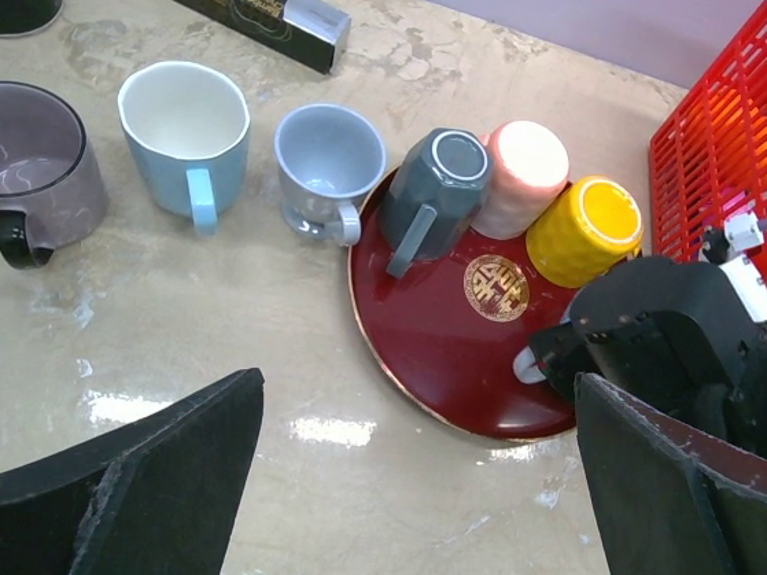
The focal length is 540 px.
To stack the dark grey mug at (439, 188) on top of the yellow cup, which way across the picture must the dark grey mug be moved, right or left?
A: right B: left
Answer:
A
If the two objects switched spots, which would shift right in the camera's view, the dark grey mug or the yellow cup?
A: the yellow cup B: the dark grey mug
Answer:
B
